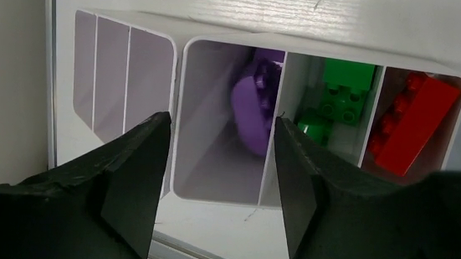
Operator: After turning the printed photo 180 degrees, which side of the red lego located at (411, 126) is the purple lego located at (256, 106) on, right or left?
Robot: right
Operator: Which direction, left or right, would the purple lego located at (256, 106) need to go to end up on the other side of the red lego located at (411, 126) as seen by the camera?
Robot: right
